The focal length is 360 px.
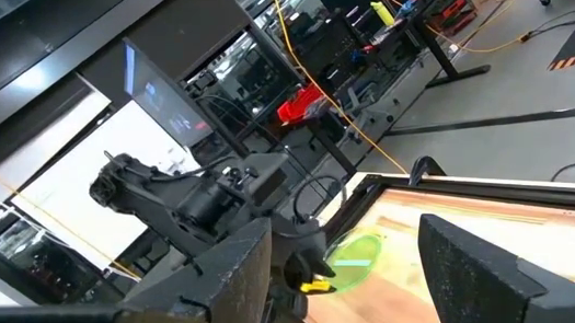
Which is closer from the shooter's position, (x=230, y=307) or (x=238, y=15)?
(x=230, y=307)

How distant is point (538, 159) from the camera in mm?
1798

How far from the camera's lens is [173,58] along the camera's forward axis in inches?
134.82

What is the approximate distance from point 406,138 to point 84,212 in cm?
285.8

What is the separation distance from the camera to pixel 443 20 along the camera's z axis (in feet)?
14.68

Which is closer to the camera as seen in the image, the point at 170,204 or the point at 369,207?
the point at 170,204

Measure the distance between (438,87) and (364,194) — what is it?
10.399 feet

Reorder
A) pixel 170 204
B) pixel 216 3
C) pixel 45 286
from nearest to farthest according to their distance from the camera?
pixel 170 204
pixel 45 286
pixel 216 3

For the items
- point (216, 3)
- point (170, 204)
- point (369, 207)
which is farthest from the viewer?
point (216, 3)

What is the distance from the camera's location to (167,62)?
3.41 m

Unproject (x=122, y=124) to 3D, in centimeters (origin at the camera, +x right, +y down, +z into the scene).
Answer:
(-143.7, -32.4, 321.6)

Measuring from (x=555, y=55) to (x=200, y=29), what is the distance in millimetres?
2992

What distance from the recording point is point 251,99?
3.55 m

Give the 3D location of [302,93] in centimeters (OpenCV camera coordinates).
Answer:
(12.9, -54.6, 288.4)

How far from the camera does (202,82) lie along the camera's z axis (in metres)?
3.46

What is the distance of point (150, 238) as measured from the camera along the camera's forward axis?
3116 mm

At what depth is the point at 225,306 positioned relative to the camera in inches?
2.62

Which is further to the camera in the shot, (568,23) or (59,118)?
(59,118)

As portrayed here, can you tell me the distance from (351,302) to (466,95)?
9.561ft

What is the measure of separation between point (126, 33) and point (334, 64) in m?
2.02

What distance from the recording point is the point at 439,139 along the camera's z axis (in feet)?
8.94

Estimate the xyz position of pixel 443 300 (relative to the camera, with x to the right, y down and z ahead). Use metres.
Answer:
(0.039, 0.035, 0.086)

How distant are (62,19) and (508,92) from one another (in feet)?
12.07
